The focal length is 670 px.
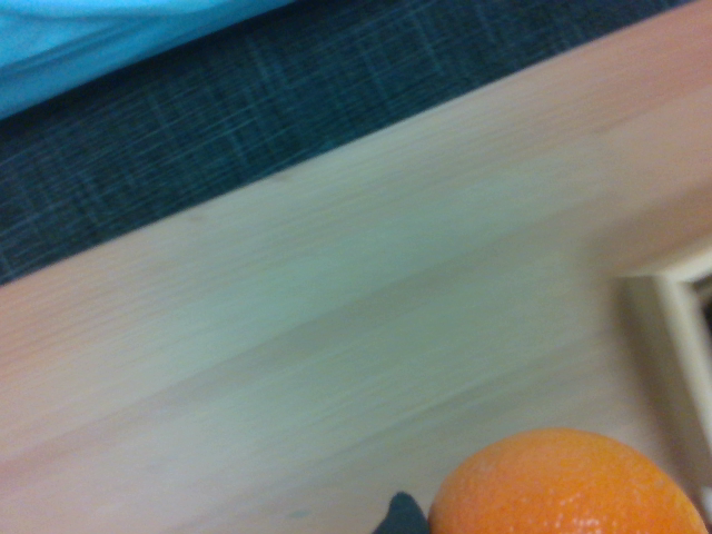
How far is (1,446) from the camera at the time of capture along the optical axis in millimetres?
247

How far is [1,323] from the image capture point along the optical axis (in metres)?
0.25

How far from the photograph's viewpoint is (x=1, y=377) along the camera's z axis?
0.25m
